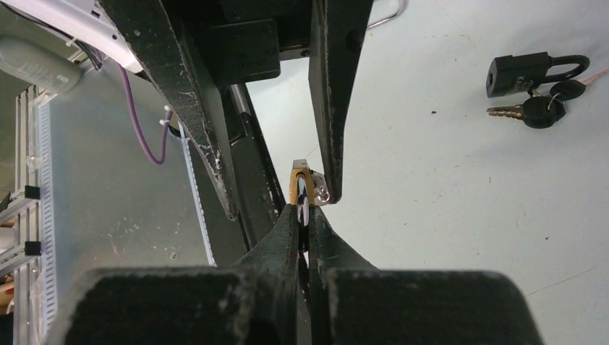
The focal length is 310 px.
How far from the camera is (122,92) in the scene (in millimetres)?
636

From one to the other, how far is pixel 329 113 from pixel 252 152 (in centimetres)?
35.2

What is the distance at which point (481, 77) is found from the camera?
379 millimetres

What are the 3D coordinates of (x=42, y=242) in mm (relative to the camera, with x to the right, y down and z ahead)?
(-523, 140, 616)

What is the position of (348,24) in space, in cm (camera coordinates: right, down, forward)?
(1.7, -5.6, 11.8)

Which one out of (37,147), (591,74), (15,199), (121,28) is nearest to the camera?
(121,28)

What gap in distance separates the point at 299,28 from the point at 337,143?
60mm

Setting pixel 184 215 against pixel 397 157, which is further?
pixel 184 215

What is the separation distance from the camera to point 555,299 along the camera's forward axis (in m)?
0.30

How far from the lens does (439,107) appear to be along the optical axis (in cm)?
39.0

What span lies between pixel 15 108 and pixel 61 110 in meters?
0.21

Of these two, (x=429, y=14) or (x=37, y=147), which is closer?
(x=429, y=14)

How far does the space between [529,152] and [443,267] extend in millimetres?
160

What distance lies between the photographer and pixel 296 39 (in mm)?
159

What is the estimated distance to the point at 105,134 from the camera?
0.62 metres

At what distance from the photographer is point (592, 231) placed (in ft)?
1.00

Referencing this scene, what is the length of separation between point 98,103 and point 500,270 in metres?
0.77

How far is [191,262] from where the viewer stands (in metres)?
0.47

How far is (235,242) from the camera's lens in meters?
0.45

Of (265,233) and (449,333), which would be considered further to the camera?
(265,233)

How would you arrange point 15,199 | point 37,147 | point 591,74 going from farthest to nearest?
point 37,147
point 15,199
point 591,74

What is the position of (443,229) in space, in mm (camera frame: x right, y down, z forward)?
(160, 66, 356)

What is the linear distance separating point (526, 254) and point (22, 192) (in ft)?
2.88
